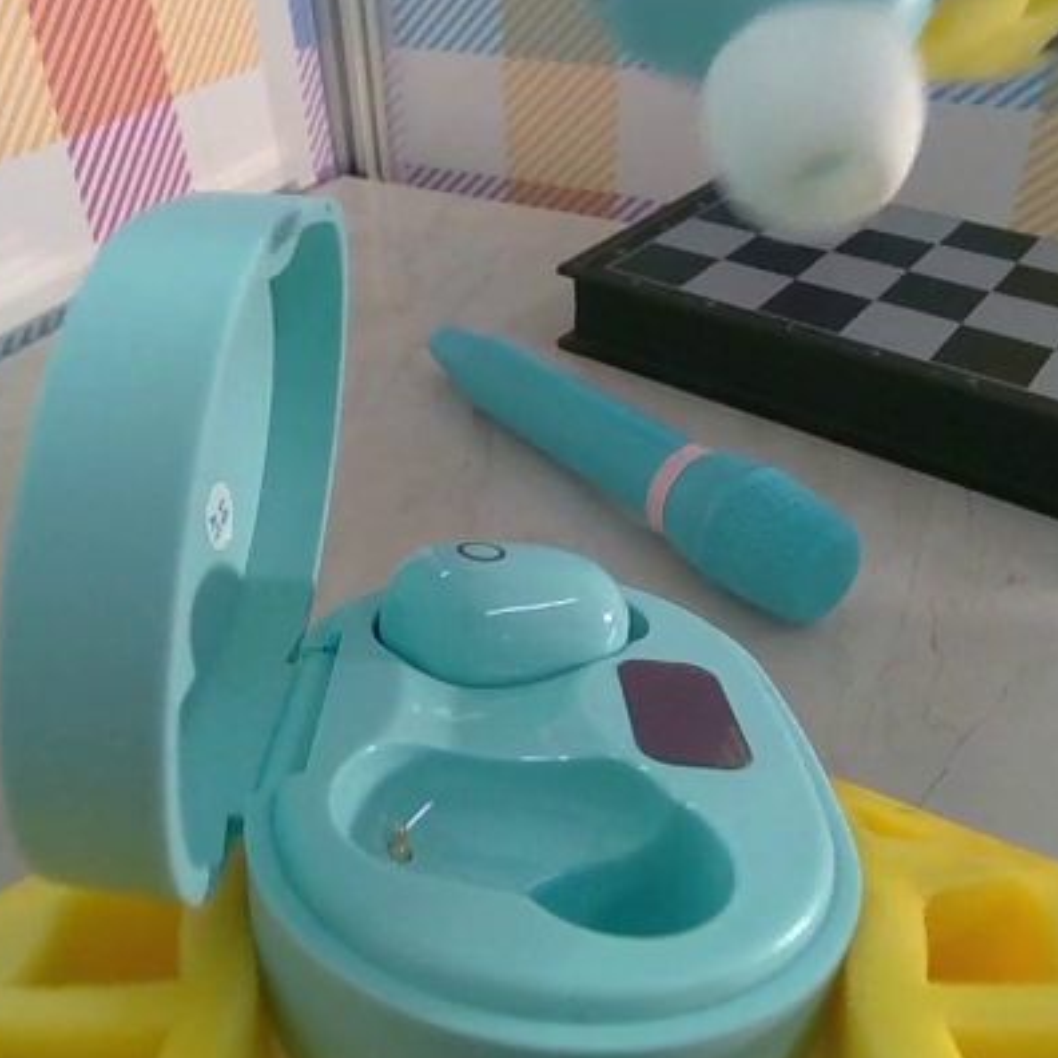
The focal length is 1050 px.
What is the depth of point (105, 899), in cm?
6.8
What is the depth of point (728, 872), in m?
0.062
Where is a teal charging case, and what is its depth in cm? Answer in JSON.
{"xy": [533, 813], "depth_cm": 6.9}
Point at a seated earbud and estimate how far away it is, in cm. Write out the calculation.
Location: (479, 613)
Edge pixels: (380, 614), (629, 614)
Apparent size = 629 - 380 = 249 px
Actual size: about 2.1 cm
Distance from the camera = focal length * actual size / apparent size = 1050 * 2.1 / 249 = 8.9 cm
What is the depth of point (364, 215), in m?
0.687
